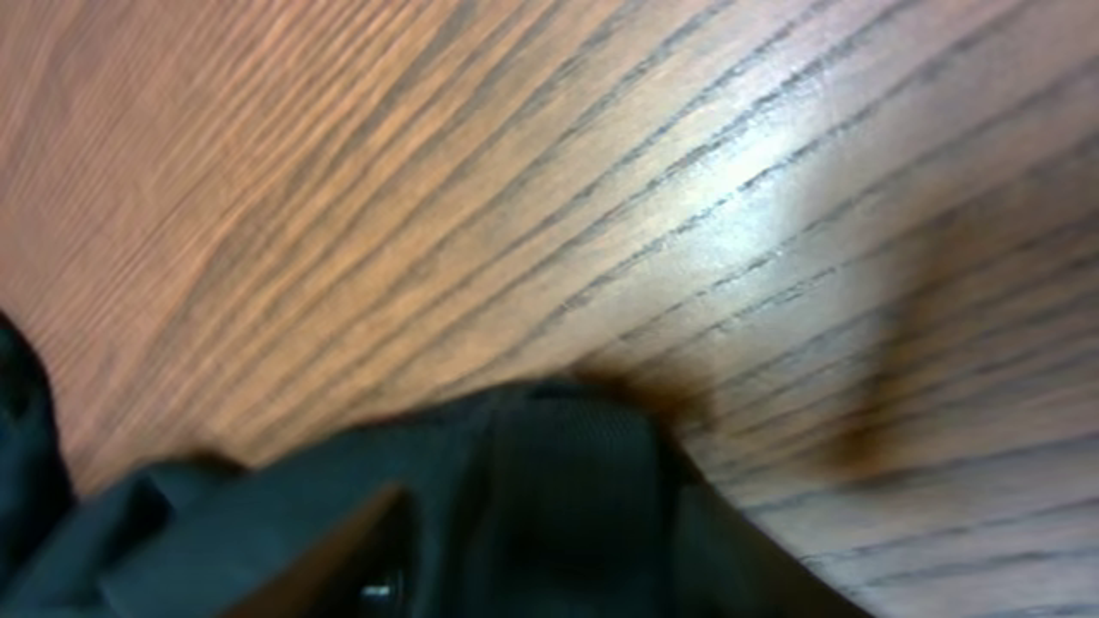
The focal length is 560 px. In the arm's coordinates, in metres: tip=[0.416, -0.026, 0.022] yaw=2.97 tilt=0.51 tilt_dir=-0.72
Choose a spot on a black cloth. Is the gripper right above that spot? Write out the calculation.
Black cloth: at (574, 524)
Going straight down, the gripper lands at: (545, 508)
Gap right in the image ≈ 0.005 m
Gap up in the image ≈ -0.002 m
Image right, in the arm's axes = (cos(yaw), sin(yaw)) = (cos(2.97), sin(2.97)) = (-0.985, 0.171)
Image up, in the arm's axes = (-sin(yaw), cos(yaw)) = (-0.171, -0.985)
Move = gap right × image right + gap up × image up = 0.005 × (-0.985, 0.171) + (-0.002) × (-0.171, -0.985) = (-0.005, 0.003) m
New position = tip + move = (0.416, -0.026) + (-0.005, 0.003) = (0.411, -0.023) m
Distance to move = √((-0.005)² + 0.003²) = 0.006 m
Lined up (within 0.02 m)? 0.006 < 0.02, so yes
